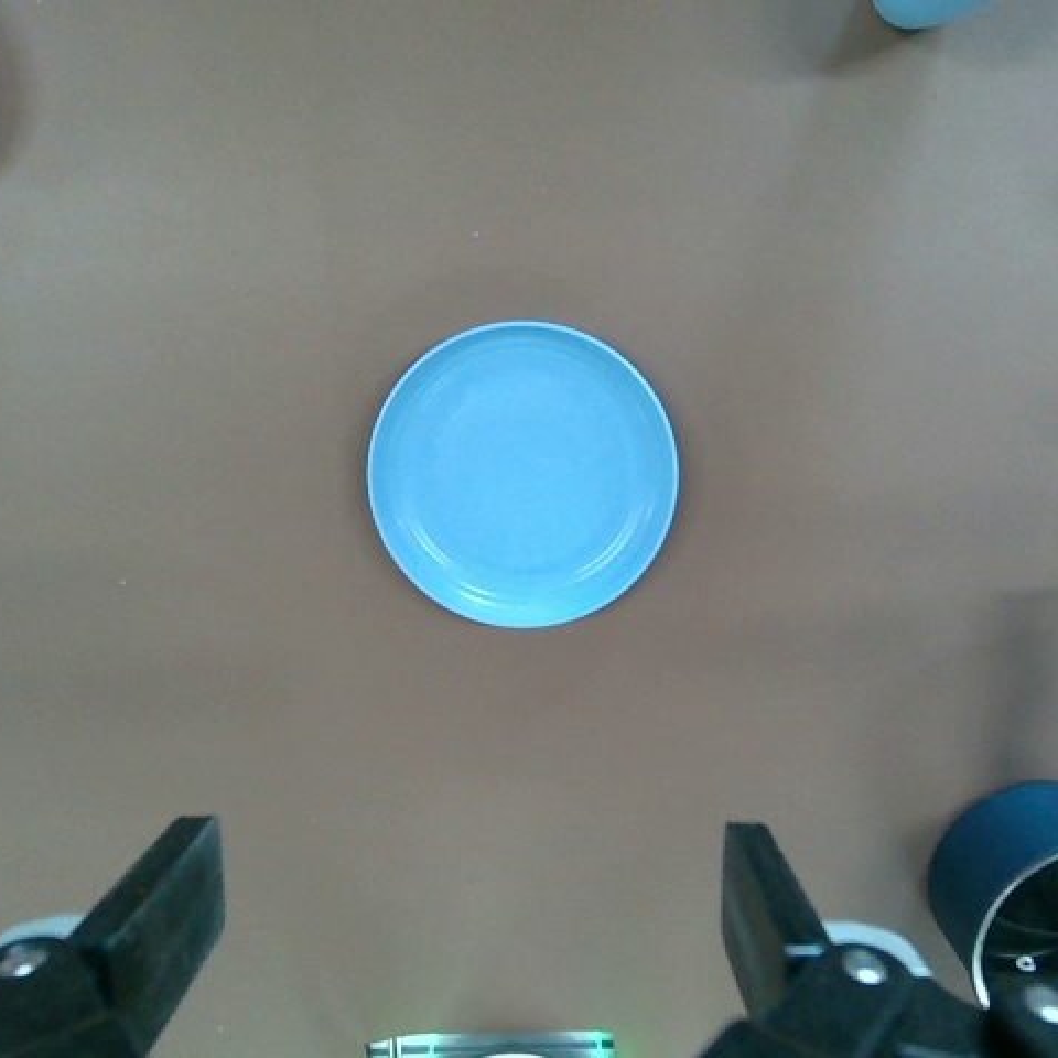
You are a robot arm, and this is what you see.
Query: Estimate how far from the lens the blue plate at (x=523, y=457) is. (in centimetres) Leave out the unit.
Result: 56.2
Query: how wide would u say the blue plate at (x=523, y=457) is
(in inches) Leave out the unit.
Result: 7.9
